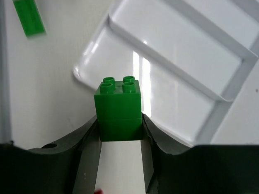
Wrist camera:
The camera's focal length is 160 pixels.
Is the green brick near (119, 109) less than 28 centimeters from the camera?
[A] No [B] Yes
B
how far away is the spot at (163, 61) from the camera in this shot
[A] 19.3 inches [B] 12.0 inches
B
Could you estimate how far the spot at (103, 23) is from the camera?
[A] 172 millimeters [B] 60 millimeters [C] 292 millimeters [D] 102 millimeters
C
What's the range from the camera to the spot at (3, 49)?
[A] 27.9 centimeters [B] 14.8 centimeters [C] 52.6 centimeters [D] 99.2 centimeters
A
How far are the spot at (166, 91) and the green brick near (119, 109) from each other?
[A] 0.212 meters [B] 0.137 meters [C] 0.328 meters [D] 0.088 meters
A
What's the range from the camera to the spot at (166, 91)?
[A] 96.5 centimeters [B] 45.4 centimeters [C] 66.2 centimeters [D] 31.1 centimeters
D
